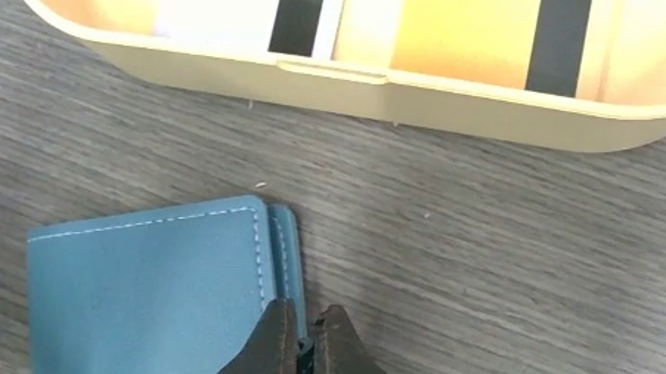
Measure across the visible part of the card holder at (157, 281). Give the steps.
Real size: about 7.7 cm
Opposite edges: (30, 334), (303, 292)
Apparent size = sqrt((303 - 30)^2 + (334 - 292)^2) = 276 px
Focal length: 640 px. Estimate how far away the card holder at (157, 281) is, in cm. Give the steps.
Distance = focal length * real size / apparent size = 640 * 7.7 / 276 = 17.9 cm
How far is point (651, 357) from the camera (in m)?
0.162
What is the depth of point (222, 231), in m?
0.169
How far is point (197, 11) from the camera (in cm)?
18.8
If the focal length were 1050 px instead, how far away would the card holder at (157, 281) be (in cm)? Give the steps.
Distance = focal length * real size / apparent size = 1050 * 7.7 / 276 = 29.3 cm
